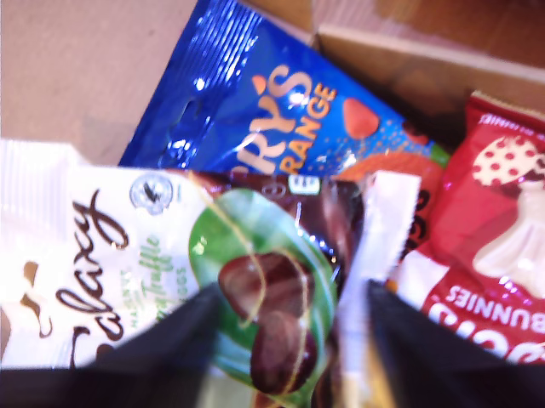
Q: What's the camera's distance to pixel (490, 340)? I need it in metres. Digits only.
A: 0.120
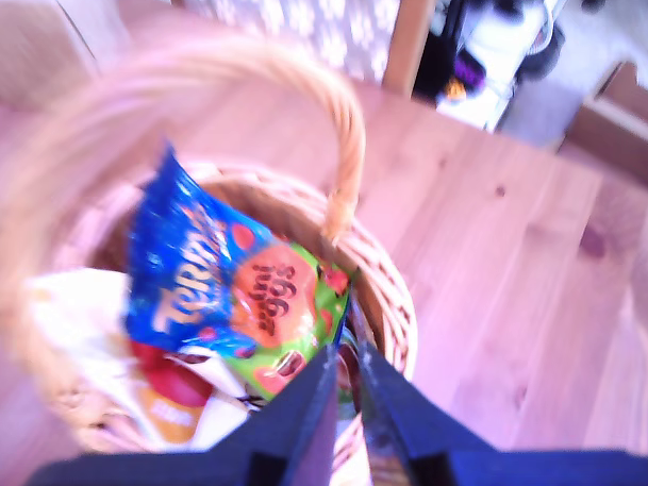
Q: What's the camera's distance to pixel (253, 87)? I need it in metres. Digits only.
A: 0.534
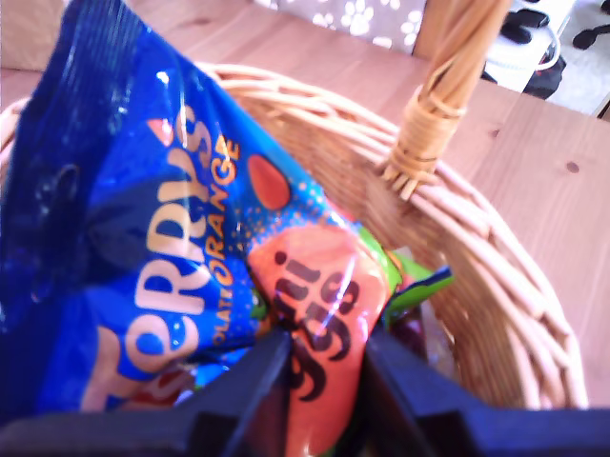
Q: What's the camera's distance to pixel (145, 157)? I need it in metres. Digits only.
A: 0.107
